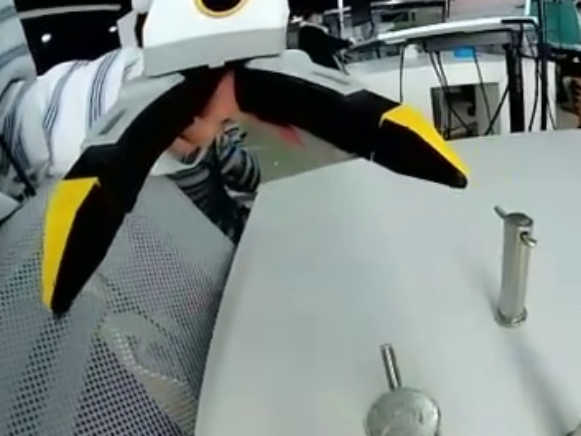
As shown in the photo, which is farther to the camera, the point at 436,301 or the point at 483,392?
the point at 436,301

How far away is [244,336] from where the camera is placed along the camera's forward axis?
0.217 meters

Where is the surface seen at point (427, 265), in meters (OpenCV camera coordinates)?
(0.090, 0.031, 0.218)

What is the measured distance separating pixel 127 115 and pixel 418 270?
194mm

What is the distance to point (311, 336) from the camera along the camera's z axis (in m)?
0.196

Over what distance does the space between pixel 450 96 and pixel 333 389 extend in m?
2.532

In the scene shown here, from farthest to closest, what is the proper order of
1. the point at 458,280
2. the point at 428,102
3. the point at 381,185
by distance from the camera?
1. the point at 428,102
2. the point at 381,185
3. the point at 458,280

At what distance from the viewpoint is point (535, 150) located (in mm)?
344

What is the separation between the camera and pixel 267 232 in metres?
0.338

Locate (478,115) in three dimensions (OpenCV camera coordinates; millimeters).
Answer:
(1218, -766, 2099)

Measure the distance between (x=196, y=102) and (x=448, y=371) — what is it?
192 millimetres

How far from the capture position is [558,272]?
16.9 centimetres

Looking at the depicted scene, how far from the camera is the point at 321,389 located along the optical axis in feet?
0.525

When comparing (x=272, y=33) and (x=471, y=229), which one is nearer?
(x=272, y=33)

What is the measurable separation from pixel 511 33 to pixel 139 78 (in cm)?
52.3

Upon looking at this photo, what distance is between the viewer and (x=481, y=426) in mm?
110

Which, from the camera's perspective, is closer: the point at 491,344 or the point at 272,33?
the point at 491,344

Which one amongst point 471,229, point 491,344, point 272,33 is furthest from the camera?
point 471,229

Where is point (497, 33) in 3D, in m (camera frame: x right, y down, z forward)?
(0.286, -0.311, 0.424)

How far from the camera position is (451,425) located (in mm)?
117

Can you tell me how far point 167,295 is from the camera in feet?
0.858

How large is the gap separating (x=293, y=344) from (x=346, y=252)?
93 millimetres

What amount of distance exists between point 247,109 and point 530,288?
199 mm
